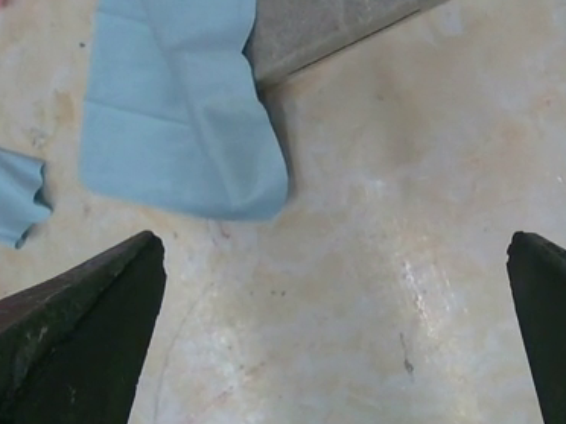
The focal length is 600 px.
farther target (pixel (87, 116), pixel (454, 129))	Pixel (87, 116).
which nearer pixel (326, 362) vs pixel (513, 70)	Pixel (513, 70).
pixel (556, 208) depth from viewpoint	26.8 cm.
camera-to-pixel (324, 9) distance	25.5 cm.
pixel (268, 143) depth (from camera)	30.0 cm.
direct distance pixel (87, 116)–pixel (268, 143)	11.5 cm.
